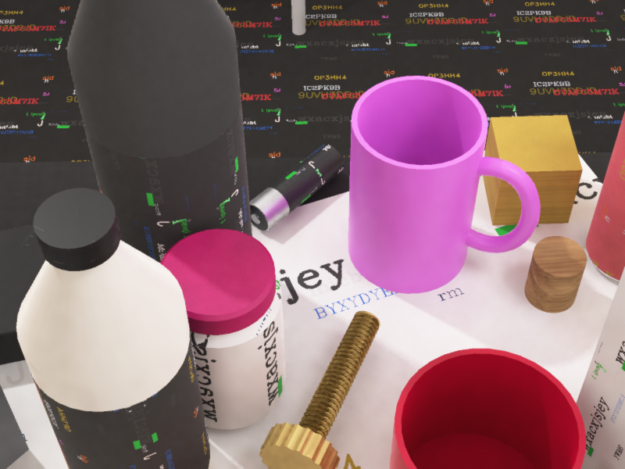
- Does the camera see the jar at (232,324) from a shorter distance than the bottle at (110,345)? Answer yes or no.
- no
- I'm wondering how far the mug at (423,202) is from the jar at (232,324). [centimetres]
- 13.2 cm
- Does the mug at (423,202) fall at a range of less than 20 cm from the camera? Answer yes or no.
- no
- If I'm looking through this camera, how far away is the spot at pixel (367,75) in centimetres?
- 204.6 cm
- What distance is there between the bolt at (323,406) and the bottle at (110,345) in centimetres?
- 15.9 cm
- does the camera sit more than 20 cm from the bolt at (323,406)
Answer yes or no.
- yes
